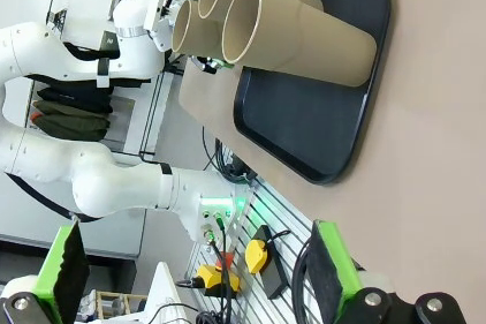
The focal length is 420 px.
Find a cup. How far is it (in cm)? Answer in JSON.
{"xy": [274, 32], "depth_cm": 38.2}
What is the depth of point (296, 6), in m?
0.397
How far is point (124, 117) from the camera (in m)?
4.348
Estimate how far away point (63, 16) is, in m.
4.031
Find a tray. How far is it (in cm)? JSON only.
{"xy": [305, 120], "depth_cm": 55.2}
